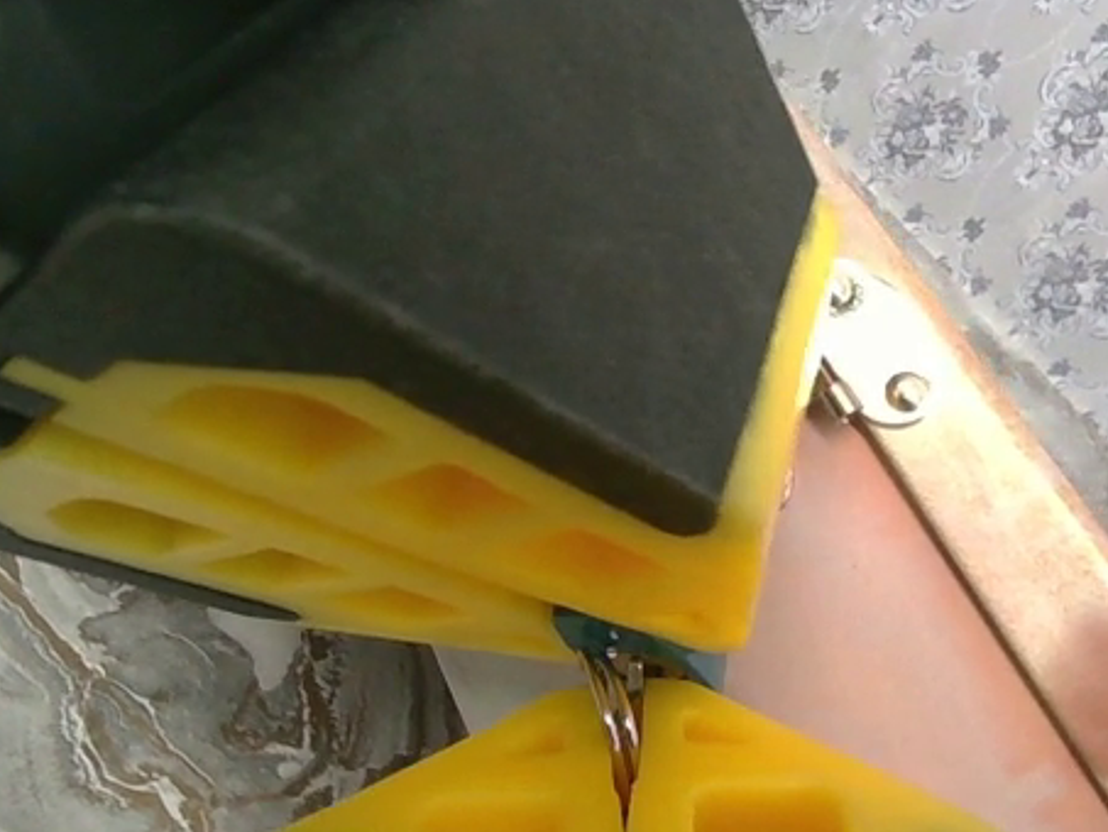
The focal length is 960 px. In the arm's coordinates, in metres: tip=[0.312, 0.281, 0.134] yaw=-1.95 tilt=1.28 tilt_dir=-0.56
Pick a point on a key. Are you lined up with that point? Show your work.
Key: pixel (615, 715)
Spot straight below the gripper: (623, 739)
Error right in the picture: about -0.007 m
Error up in the picture: about -0.003 m
Picture right, in the arm's axes = (cos(yaw), sin(yaw)) = (cos(-1.95), sin(-1.95)) = (-0.370, -0.929)
Picture up, in the arm's axes = (-sin(yaw), cos(yaw)) = (0.929, -0.370)
Move = error right * picture right + error up * picture up = -0.007 * (-0.370, -0.929) + (-0.003) * (0.929, -0.370) = (0.000, 0.008) m
Target = tip + move = (0.312, 0.281) + (0.000, 0.008) = (0.312, 0.289) m
Distance to move = sqrt(0.000^2 + 0.008^2) = 0.008 m
Lined up (within 0.02 m)? 0.008 < 0.02, so yes
